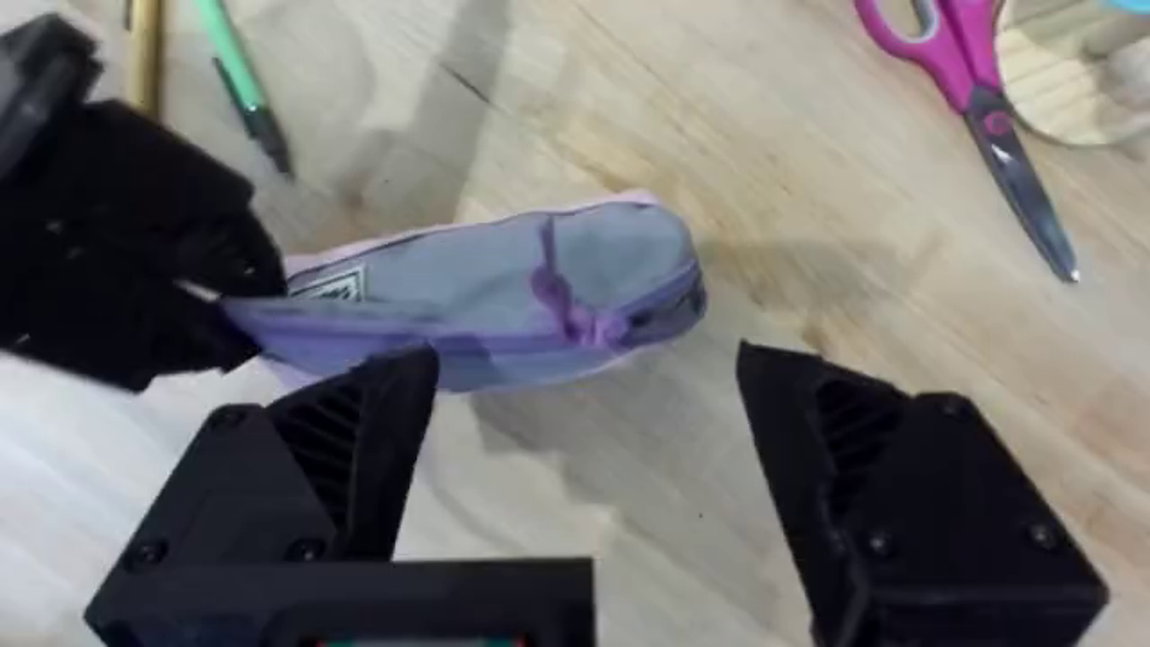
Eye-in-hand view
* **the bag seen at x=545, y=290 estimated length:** 176 millimeters
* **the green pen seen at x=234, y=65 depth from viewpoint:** 332 millimeters
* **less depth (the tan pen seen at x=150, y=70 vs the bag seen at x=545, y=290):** The bag
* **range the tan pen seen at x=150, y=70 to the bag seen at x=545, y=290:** 253 millimeters
